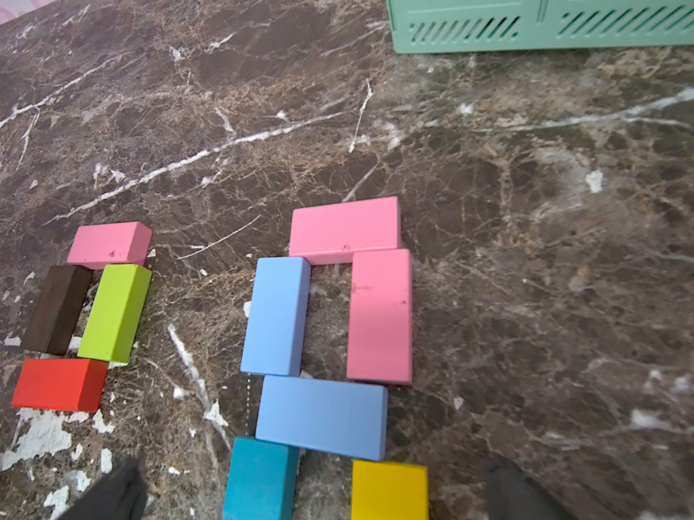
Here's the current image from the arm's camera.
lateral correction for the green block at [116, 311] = left
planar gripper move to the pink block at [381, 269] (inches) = right: 1.3, up: 0.4
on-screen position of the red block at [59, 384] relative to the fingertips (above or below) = above
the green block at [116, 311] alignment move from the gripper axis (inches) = left: 5.1, down: 1.4
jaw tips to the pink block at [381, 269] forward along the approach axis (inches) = 3.9
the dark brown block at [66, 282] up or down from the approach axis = down
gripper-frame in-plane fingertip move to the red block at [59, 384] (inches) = left: 6.4, down: 2.8
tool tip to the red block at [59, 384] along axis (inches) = 4.4
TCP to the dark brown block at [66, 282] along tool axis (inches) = 6.5
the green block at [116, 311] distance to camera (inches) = 9.2
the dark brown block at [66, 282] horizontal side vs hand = left
